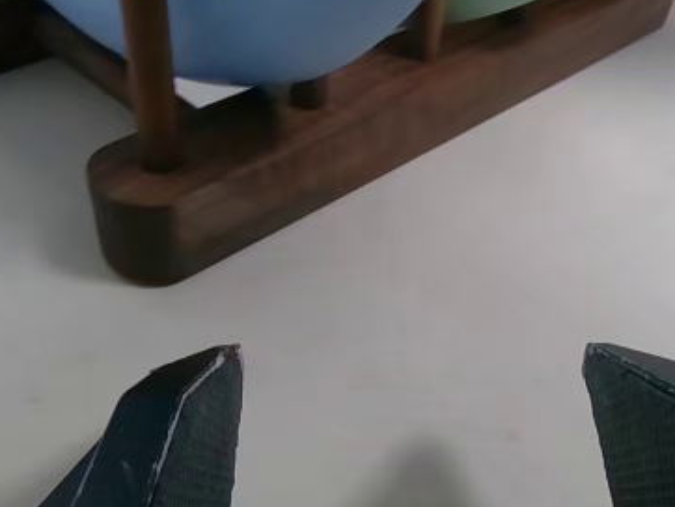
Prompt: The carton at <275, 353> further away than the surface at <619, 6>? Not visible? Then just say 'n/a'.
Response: n/a

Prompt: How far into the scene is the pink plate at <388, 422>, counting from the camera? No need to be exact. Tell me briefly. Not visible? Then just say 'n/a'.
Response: n/a

Prompt: When you look at this photo, can you tell me which of the two, the surface at <325, 435> or the rack at <308, 155>, is positioned farther away from the camera that took it? Use a full sentence. Not visible? Then just say 'n/a'.
Response: For the surface at <325, 435> versus the rack at <308, 155>, the deeper object is the rack at <308, 155>.

